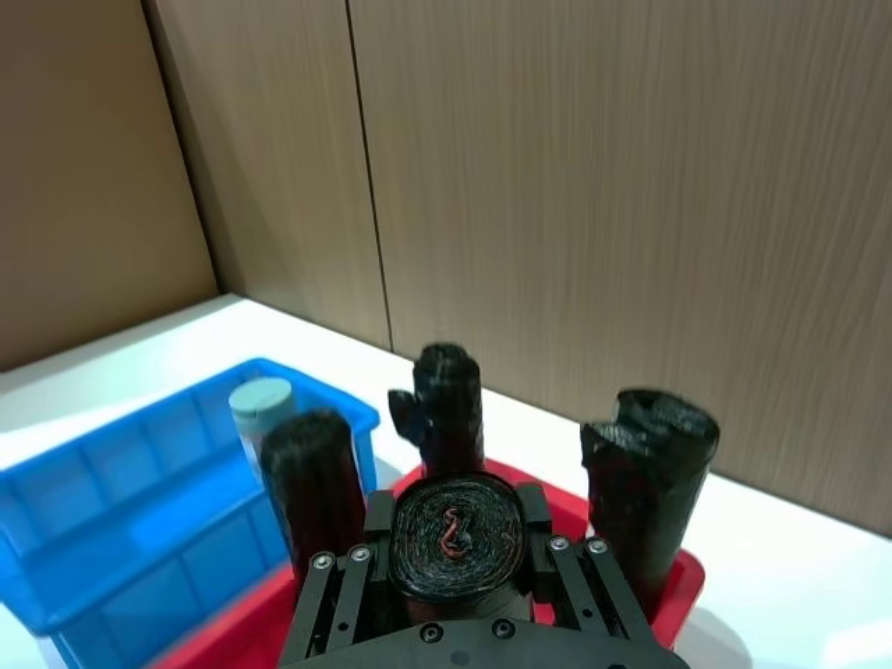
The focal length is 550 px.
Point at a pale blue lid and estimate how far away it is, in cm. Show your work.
Pixel: (259, 404)
Opposite edges: (233, 415), (292, 397)
Size in the image = √((292 − 233)² + (415 − 397)²) = 62 px
True size ≈ 4.6 cm
Distance from the camera = focal length × true size / size in the image = 550 × 4.6 / 62 = 40.8 cm
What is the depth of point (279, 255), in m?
0.765
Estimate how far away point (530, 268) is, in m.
0.489
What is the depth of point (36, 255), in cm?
71.1
